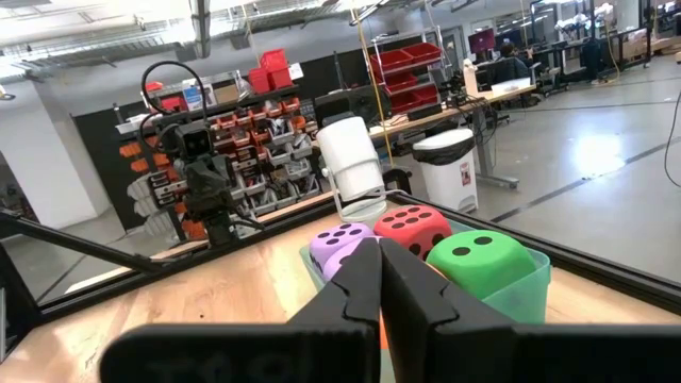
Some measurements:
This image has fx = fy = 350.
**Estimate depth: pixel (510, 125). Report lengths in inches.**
197.6 in

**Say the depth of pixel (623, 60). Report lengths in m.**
5.259 m

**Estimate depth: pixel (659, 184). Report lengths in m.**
2.455 m

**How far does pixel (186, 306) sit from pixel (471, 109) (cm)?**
272.2 cm

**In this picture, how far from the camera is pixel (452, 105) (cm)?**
298.7 cm

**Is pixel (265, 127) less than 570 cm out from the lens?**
Yep

